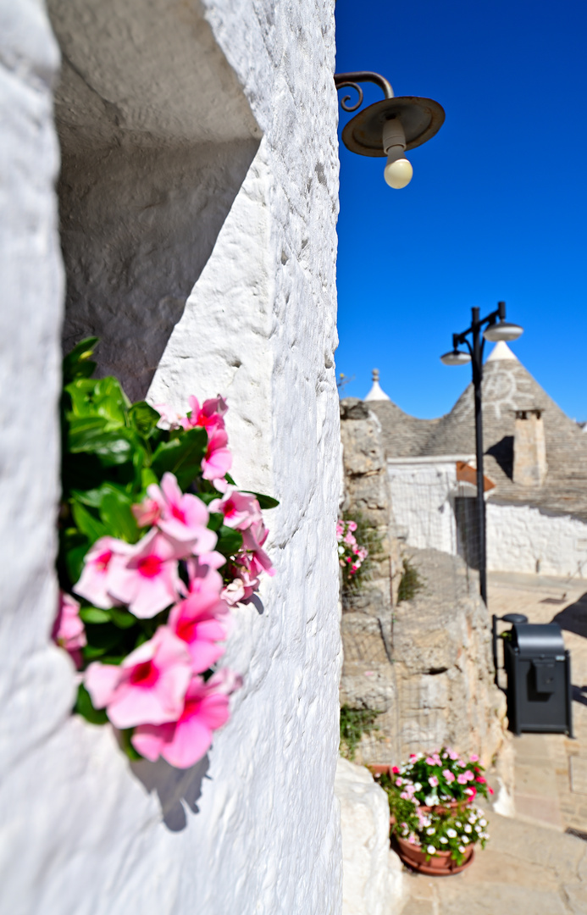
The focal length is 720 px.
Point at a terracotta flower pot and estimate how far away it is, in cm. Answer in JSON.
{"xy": [434, 862], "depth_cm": 399.6}
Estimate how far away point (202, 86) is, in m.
1.72
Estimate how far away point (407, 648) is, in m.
5.00
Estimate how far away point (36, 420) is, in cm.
127.7
